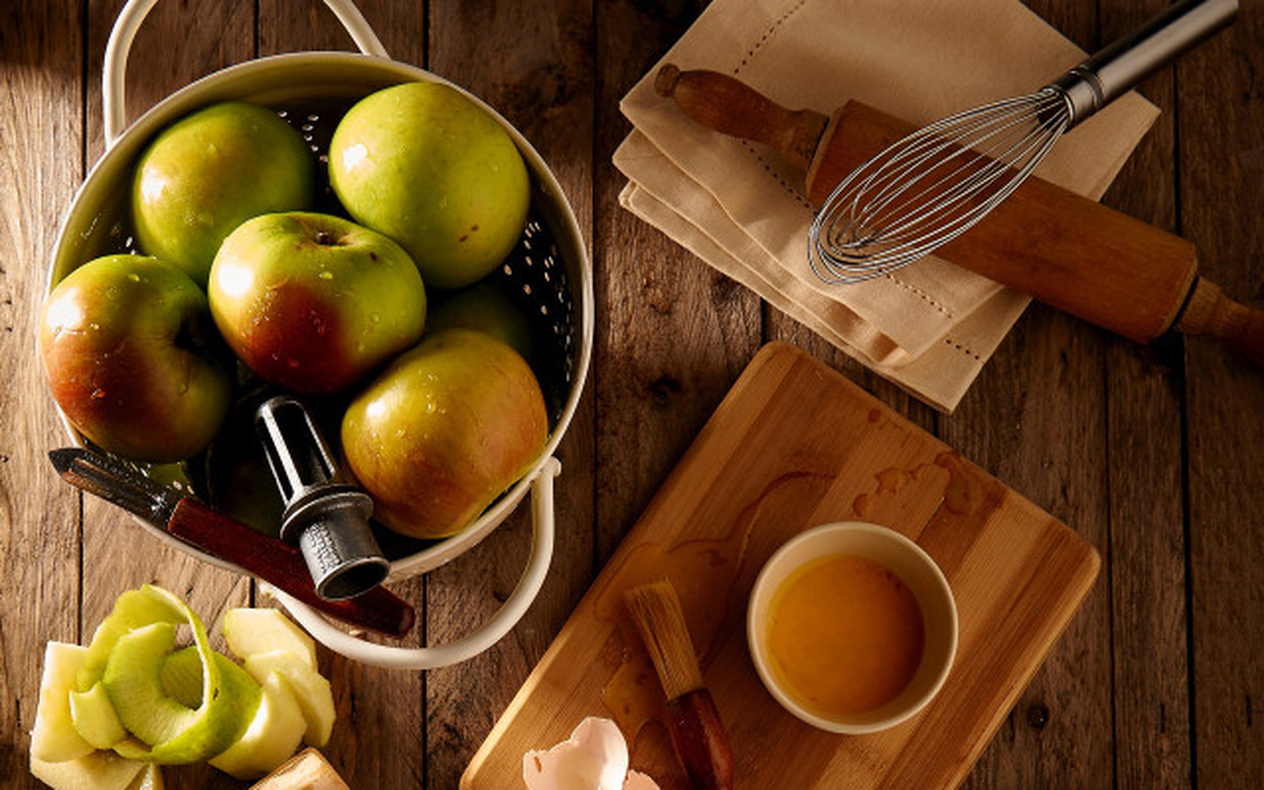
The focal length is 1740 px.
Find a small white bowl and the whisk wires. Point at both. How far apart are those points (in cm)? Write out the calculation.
Small white bowl: pixel (907, 571), depth: about 77.1 cm
Whisk wires: pixel (933, 186), depth: about 77.2 cm
Gap across the image: about 17.1 cm
Depth gap = 77.2 - 77.1 = 0.1 cm
Distance = sqrt(gap across the image^2 + depth gap^2) = sqrt(17.1^2 + 0.1^2) = 17.1 cm
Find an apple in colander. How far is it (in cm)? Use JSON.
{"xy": [315, 299], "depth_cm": 62.9}
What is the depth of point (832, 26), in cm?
81.7
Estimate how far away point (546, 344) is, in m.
0.737
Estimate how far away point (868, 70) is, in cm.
81.7
